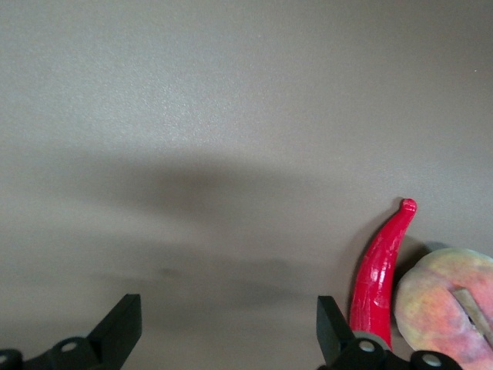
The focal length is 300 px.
- How far does the chili pepper lie from the point of view of this shot?
[A] 43 centimetres [B] 10 centimetres [C] 5 centimetres [D] 21 centimetres
- [D]
- What is the projected distance from the fingertips to the peach along the approach direction? Roughly is fine.
- 2 centimetres.
- Is the tool tip left of the peach?
[A] Yes [B] No
- [A]
- Please give the horizontal and the vertical move that line up the jaws with the chili pepper.
[A] 10 centimetres right and 2 centimetres up [B] 10 centimetres left and 2 centimetres down [C] 10 centimetres right and 2 centimetres down [D] 10 centimetres left and 2 centimetres up
- [C]
